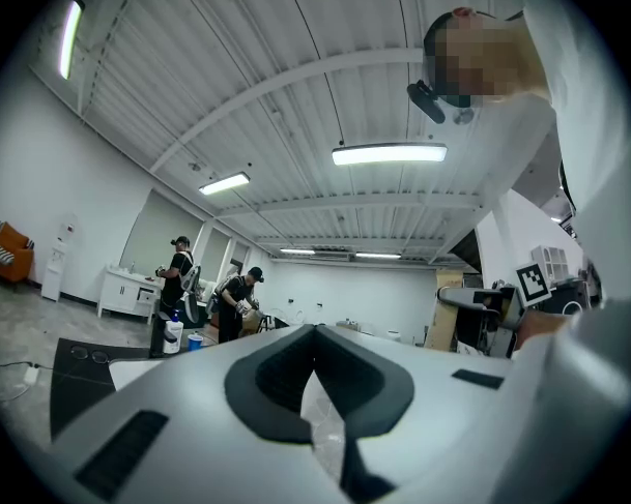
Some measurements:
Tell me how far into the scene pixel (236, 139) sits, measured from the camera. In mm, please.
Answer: The estimated depth of pixel (236, 139) from the camera is 1695 millimeters.
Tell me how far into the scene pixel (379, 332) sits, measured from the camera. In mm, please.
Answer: The estimated depth of pixel (379, 332) from the camera is 4139 millimeters.
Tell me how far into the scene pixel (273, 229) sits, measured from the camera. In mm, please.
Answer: The estimated depth of pixel (273, 229) from the camera is 4327 millimeters.
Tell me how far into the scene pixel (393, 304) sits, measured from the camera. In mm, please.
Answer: The estimated depth of pixel (393, 304) from the camera is 4268 millimeters.
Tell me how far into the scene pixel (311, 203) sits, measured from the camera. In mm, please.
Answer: The estimated depth of pixel (311, 203) from the camera is 2731 millimeters.
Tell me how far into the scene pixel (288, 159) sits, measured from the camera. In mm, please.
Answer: The estimated depth of pixel (288, 159) from the camera is 2009 millimeters.
